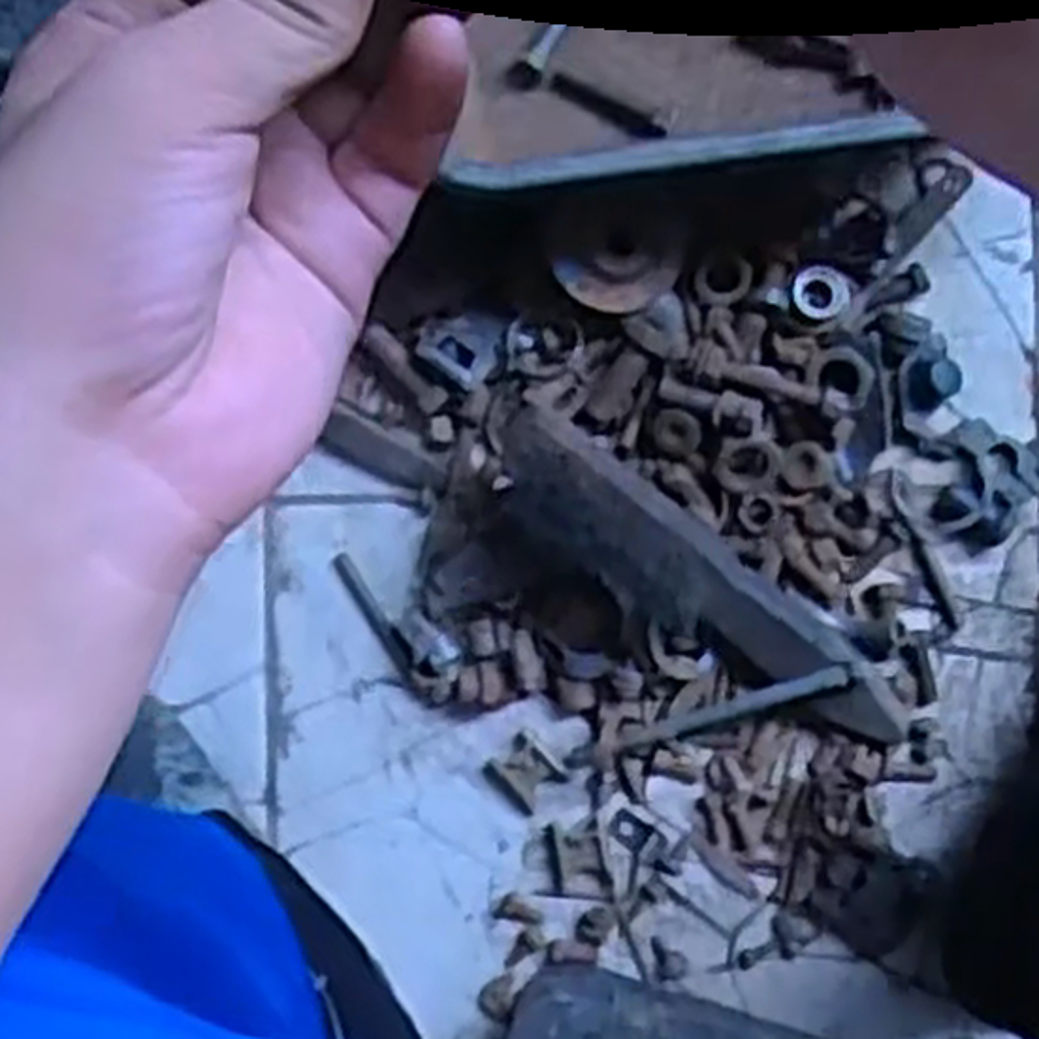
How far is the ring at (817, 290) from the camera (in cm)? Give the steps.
Opposite edges: (789, 293), (852, 293)
True size ≈ 3.2 cm
Apparent size = 852 - 789 = 63 px
Focal length ≈ 1500 px
Distance from the camera = focal length · true size / apparent size = 1500 · 3.2 / 63 = 76.2 cm
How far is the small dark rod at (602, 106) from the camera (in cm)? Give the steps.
Opposite edges: (550, 83), (667, 135)
True size ≈ 6.5 cm
Apparent size = √((667 - 550)² + (135 - 83)²) = 128 px
Distance from the camera = focal length · true size / apparent size = 1500 · 6.5 / 128 = 76.2 cm
